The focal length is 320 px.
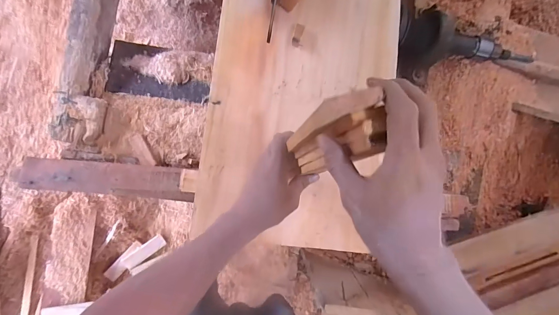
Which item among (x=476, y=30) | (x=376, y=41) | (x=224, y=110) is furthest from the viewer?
(x=476, y=30)

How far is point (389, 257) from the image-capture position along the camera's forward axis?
25.1 cm

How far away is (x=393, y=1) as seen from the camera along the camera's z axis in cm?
69.9

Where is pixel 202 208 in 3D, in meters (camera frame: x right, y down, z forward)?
(-0.140, 0.093, 0.577)

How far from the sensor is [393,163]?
23.7 centimetres

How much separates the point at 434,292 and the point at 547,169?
1.304 metres

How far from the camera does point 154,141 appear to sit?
681mm

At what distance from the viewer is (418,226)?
0.236m

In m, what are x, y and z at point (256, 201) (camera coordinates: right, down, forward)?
(-0.029, 0.056, 0.409)

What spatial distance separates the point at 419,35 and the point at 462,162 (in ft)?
1.287

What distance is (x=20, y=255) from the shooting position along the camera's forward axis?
102.9 cm

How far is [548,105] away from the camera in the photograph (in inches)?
37.52

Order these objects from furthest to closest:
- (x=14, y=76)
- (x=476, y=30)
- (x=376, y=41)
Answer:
(x=14, y=76), (x=476, y=30), (x=376, y=41)

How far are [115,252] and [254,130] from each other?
82.8cm

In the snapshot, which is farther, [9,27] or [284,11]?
[9,27]

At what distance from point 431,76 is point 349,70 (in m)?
0.368

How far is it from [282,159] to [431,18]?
605mm

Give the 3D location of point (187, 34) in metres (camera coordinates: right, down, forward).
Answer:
(-0.262, -0.352, 0.907)

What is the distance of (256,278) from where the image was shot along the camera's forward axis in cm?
116.0

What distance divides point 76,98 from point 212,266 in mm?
501

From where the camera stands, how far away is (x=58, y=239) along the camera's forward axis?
40.64 inches

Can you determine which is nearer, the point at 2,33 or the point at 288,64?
the point at 288,64

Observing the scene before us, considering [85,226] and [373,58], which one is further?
[85,226]
